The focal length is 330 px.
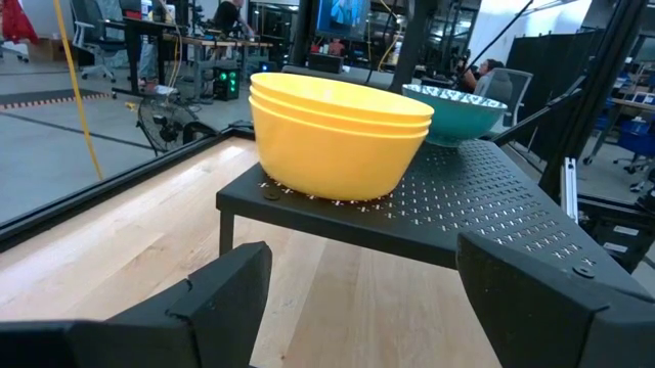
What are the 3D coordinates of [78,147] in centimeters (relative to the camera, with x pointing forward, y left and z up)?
(274.0, 210.5, 32.6)

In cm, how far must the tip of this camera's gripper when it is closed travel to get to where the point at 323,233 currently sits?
8.5

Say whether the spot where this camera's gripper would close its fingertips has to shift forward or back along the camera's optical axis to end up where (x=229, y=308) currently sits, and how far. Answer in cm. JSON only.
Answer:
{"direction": "back", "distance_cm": 3.5}

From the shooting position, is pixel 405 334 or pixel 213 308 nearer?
pixel 213 308

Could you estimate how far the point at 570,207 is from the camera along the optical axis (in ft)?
2.121

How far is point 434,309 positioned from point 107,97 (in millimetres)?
5040

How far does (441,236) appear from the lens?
0.616 feet

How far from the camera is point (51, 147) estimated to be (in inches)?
104.62

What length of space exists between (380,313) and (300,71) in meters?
0.992

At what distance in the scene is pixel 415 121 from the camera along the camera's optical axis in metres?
0.193

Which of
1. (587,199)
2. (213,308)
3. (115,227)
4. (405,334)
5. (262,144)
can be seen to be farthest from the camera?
(587,199)

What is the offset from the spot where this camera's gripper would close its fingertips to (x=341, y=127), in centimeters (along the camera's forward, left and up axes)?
(6.7, 0.4, 5.1)

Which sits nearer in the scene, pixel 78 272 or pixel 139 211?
pixel 78 272

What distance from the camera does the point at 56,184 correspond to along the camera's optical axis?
214.2cm

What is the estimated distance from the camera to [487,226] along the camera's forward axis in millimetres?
207

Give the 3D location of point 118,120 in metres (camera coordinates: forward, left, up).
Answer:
(3.516, 2.269, 0.713)

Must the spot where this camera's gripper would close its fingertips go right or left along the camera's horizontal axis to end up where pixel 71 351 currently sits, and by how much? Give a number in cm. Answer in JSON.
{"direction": "left", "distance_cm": 3.9}

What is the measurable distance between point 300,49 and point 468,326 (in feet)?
3.452

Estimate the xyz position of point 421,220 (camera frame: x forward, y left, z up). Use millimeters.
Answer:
(202, -56, -21)

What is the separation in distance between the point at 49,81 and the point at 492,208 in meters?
5.637

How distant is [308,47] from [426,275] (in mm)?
959

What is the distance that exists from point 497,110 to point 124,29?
4.945m

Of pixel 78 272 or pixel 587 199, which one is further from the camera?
pixel 587 199

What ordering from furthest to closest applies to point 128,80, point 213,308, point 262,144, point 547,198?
point 128,80 → point 547,198 → point 262,144 → point 213,308

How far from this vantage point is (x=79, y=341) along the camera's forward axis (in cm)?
3.6

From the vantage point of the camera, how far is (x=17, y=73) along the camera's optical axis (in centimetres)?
426.7

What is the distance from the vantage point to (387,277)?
39.8 cm
